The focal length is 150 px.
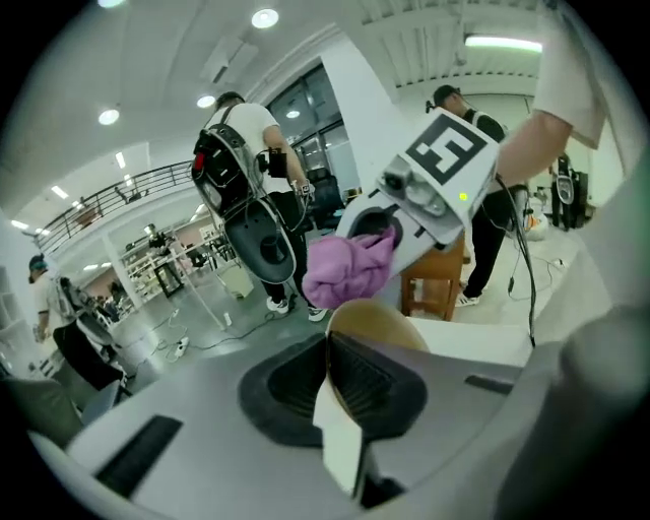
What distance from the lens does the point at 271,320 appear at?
43.32 inches

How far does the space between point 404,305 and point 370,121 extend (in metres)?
3.605

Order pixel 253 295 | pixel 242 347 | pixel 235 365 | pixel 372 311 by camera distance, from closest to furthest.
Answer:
pixel 372 311, pixel 235 365, pixel 242 347, pixel 253 295

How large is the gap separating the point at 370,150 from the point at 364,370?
382.3 cm

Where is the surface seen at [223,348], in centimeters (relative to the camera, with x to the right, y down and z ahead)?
(-75.6, 68.5, 91.0)

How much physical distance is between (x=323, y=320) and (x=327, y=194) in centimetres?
155.8

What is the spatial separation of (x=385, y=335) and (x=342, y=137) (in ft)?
14.884

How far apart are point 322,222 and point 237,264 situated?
1.087 meters

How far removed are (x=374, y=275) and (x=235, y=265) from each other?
1.654 m

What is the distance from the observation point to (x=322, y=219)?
1.856 meters

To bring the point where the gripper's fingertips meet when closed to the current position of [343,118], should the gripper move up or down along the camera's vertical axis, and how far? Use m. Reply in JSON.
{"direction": "up", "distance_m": 3.192}

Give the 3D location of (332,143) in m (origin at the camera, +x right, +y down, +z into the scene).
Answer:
(0.190, -3.063, 3.552)

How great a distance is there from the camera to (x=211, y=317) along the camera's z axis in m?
1.325

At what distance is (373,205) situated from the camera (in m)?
0.155

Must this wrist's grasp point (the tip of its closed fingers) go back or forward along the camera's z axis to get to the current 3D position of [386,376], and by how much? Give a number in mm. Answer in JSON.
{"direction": "back", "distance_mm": 52}

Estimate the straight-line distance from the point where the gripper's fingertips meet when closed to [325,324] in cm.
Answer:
91.5

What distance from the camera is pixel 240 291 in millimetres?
1480

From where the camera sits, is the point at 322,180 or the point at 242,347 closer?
the point at 242,347

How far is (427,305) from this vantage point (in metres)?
0.930

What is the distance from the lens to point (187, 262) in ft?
11.983

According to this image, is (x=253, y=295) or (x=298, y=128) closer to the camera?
(x=253, y=295)

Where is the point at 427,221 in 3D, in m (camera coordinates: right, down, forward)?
(0.095, -0.033, 0.126)

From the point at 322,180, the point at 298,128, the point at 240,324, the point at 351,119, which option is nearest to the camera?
the point at 240,324

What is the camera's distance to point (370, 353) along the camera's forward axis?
7.3 centimetres

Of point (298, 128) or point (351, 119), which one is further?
point (298, 128)

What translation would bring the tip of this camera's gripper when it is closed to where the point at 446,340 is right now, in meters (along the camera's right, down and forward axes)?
(0.204, 0.094, 0.096)

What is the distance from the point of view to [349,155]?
3507mm
